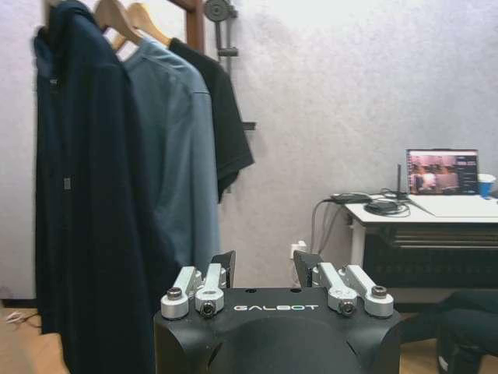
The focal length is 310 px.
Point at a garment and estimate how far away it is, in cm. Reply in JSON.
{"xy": [173, 101], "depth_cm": 45.1}
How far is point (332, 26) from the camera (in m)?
1.541
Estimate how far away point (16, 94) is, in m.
1.649
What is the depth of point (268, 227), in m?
1.757
